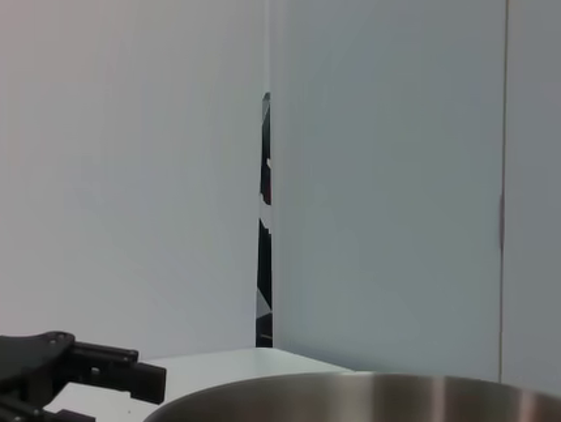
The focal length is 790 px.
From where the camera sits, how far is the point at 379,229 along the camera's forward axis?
90.6 centimetres

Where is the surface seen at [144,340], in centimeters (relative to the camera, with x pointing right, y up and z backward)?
(-17.1, -16.3, -100.4)

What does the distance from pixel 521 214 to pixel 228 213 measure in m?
0.442

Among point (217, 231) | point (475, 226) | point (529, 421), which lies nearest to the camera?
point (529, 421)

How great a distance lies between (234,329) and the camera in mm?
1073

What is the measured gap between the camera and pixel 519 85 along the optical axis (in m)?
0.723

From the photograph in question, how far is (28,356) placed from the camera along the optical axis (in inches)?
17.69

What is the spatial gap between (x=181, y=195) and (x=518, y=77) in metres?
0.466

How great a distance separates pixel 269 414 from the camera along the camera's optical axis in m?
0.472

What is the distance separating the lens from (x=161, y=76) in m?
0.992

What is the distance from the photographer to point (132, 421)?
0.739 m

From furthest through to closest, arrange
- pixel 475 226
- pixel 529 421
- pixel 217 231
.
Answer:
1. pixel 217 231
2. pixel 475 226
3. pixel 529 421

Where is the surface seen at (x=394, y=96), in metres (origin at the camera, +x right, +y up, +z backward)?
(0.127, 0.127, -0.873)

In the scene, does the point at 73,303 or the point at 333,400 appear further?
the point at 73,303

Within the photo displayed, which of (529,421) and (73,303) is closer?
(529,421)

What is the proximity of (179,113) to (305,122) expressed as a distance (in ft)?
0.526

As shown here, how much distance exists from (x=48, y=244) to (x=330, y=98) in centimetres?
37.6

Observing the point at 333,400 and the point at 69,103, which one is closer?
the point at 333,400

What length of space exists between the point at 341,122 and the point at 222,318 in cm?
31.1

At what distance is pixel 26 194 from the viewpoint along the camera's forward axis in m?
0.916

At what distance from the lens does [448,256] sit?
814 mm

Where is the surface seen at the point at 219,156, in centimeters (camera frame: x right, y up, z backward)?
(-7.9, 7.2, -104.4)

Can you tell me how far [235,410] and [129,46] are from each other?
0.618 meters
